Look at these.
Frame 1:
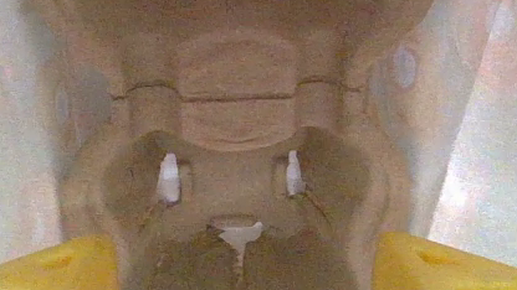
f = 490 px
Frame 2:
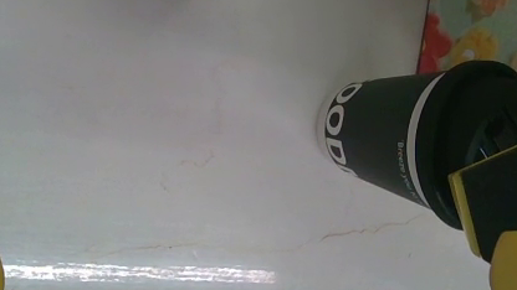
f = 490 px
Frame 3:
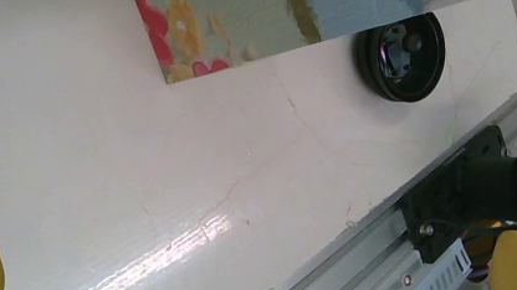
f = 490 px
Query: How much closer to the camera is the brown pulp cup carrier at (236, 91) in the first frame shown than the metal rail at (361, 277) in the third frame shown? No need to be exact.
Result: 0.28 m.
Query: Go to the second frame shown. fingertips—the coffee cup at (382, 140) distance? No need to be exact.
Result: 0.19 m.
